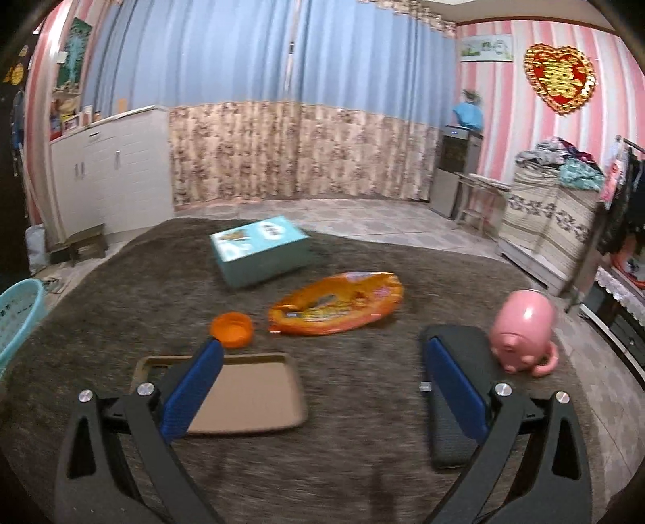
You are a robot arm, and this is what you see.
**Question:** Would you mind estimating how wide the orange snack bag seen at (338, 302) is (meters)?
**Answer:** About 0.064 m.

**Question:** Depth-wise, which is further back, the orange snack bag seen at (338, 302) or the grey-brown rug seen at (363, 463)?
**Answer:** The orange snack bag.

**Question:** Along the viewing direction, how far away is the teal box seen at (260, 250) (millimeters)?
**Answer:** 284 mm, roughly.

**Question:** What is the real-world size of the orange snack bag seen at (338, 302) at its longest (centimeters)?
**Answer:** I make the orange snack bag seen at (338, 302) about 14.7 cm.

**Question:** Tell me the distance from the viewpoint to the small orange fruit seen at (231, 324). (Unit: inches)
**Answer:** About 9.2 in from the camera.

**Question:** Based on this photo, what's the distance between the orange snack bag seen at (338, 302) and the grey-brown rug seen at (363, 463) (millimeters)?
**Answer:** Just about 171 mm.

